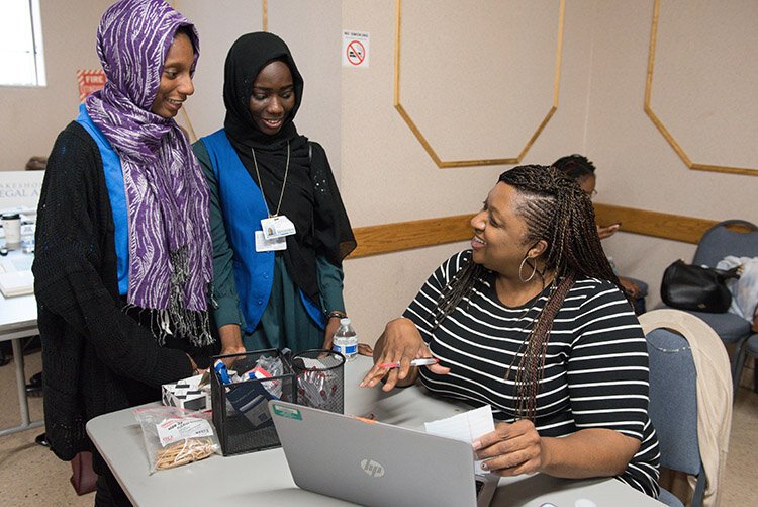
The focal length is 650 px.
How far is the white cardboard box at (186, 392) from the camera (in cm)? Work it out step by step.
Opposite edges: (161, 393), (210, 393)
Physical span ≈ 11.1 cm
Span in pixels = 210 − 161 = 49 px
Distance from the camera = focal length × physical span / span in pixels = 650 × 11.1 / 49 = 147.2 cm
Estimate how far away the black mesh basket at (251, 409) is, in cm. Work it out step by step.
Opposite edges: (253, 351), (253, 452)
Physical span ≈ 20.5 cm
Span in pixels = 452 − 351 = 101 px
Distance from the camera = focal length × physical span / span in pixels = 650 × 20.5 / 101 = 131.9 cm
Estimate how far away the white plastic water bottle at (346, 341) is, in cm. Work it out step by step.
Opposite edges: (346, 317), (346, 359)
Physical span ≈ 12.2 cm
Span in pixels = 359 − 317 = 42 px
Distance from the camera = focal length × physical span / span in pixels = 650 × 12.2 / 42 = 188.8 cm
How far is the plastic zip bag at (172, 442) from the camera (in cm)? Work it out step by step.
Opposite edges: (143, 445), (213, 426)
Physical span ≈ 14.7 cm
Span in pixels = √((213 − 143)² + (445 − 426)²) = 73 px
Distance from the camera = focal length × physical span / span in pixels = 650 × 14.7 / 73 = 130.9 cm
